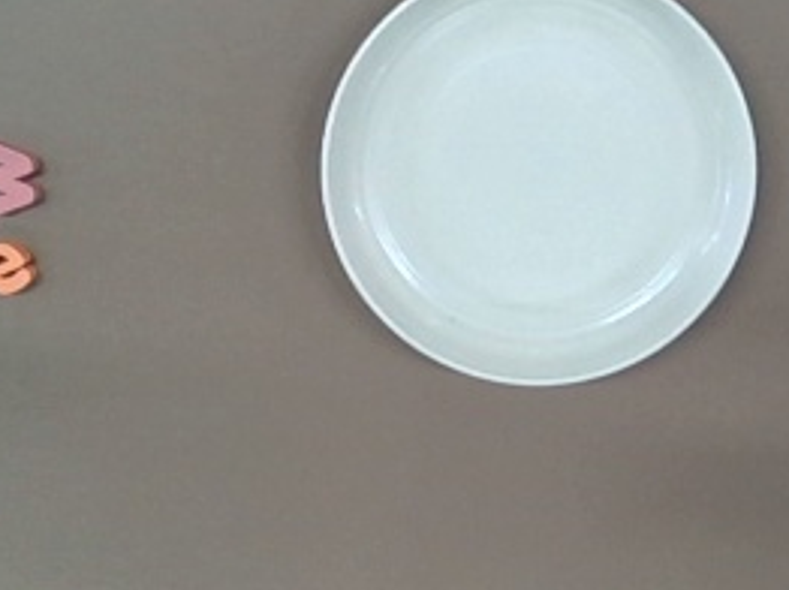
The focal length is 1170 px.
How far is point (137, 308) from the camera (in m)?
0.578
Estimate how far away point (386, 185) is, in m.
0.552
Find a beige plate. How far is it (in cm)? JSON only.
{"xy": [540, 173], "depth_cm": 55.2}
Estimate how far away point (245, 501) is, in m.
0.603
